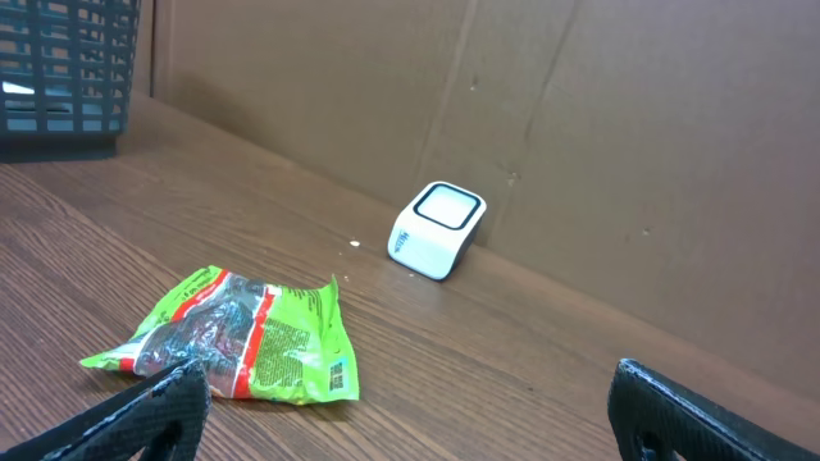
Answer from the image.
The distance from the fingertips to the green snack bag @ [263, 333] is 24.9 cm.
